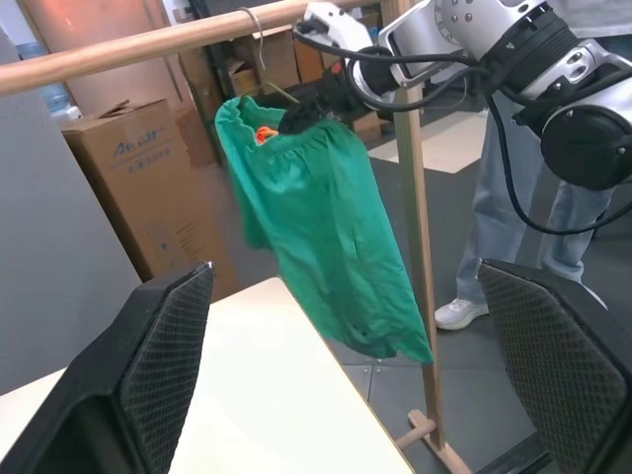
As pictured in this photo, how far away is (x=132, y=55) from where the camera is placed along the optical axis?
1.350 ft

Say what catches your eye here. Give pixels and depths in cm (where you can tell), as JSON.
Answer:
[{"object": "rail", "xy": [128, 48], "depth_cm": 40.8}, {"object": "shorts", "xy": [316, 227], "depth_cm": 53.1}, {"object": "hanger hook", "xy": [261, 41]}]

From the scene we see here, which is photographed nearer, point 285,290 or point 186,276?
point 186,276

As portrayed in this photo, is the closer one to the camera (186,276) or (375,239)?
(186,276)

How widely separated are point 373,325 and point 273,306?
13.7 centimetres

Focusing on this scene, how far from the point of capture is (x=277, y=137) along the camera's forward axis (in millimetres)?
471

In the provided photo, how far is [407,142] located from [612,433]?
48.5cm

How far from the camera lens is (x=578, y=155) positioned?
27.7 cm

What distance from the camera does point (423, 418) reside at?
1050 millimetres

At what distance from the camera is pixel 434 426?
936mm

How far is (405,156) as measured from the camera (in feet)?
1.761

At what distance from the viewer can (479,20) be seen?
289 mm

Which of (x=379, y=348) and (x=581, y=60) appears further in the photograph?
(x=379, y=348)

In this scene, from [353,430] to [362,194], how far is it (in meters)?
0.245

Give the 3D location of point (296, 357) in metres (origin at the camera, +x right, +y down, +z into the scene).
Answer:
(-0.020, 0.120, 0.393)

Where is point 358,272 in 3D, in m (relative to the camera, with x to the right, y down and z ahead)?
(0.053, 0.041, 0.485)

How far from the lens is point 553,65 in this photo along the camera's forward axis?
0.929 feet

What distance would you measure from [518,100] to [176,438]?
12.99 inches
